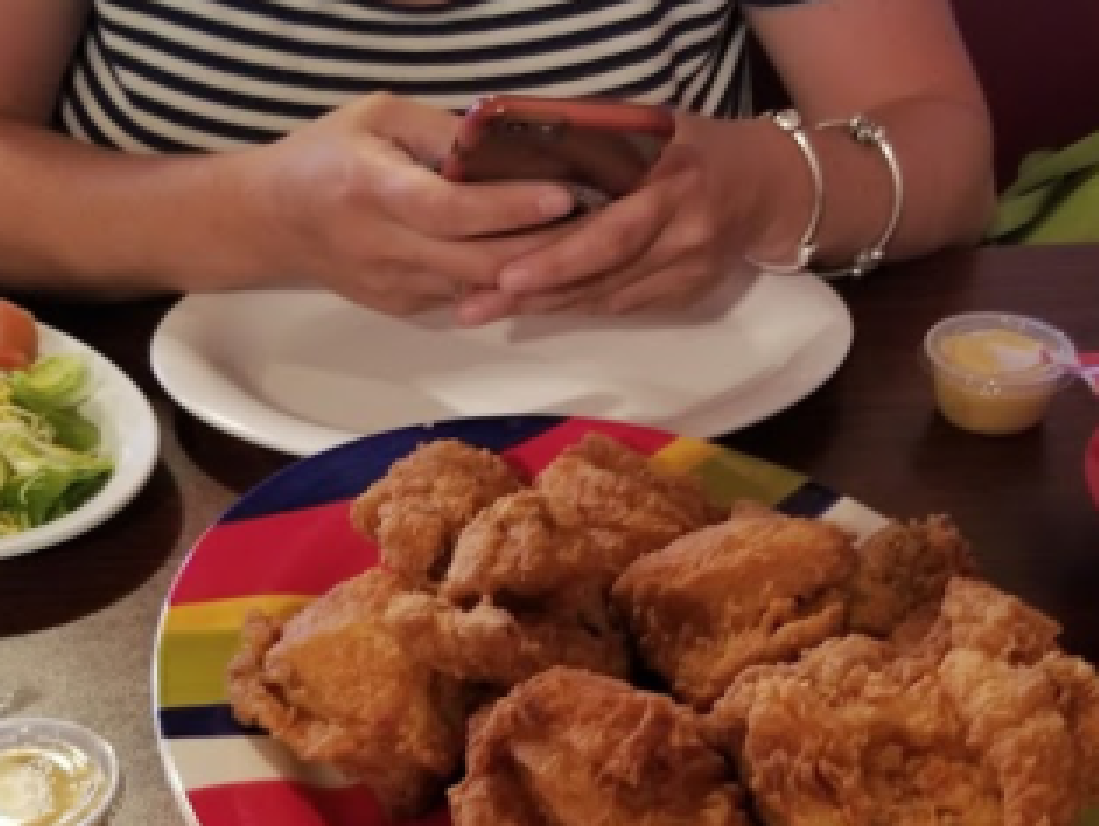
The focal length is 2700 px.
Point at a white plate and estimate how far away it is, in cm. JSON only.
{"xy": [491, 369], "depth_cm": 102.3}
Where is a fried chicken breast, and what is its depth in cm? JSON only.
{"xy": [932, 799], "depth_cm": 72.6}
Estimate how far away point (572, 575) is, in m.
0.799
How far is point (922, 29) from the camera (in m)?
1.166
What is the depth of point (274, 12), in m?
1.096
